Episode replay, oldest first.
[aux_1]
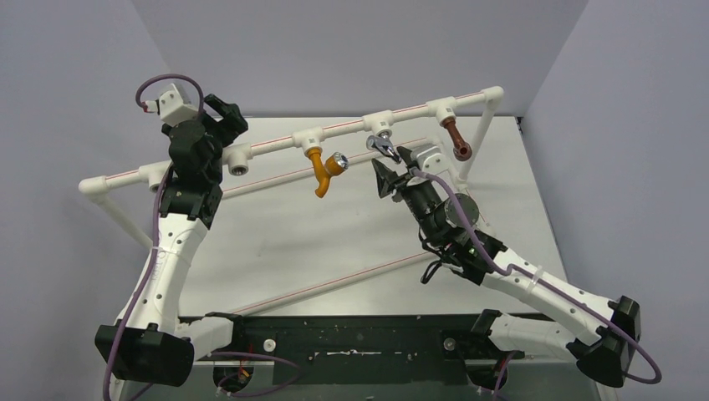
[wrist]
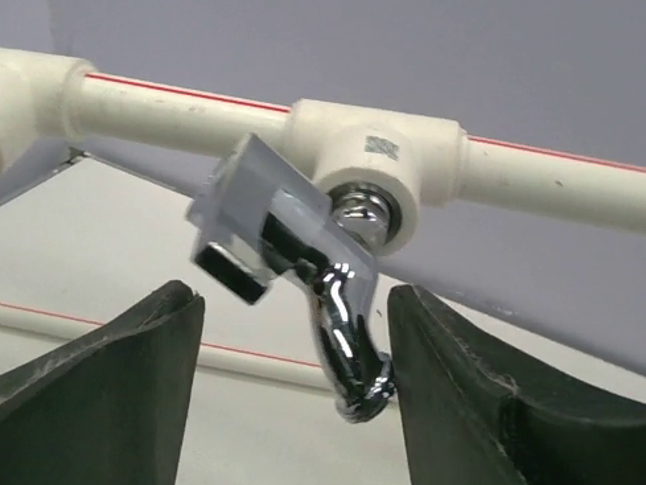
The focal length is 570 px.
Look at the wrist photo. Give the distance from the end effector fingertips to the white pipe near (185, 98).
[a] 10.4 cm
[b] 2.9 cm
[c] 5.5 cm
[a]
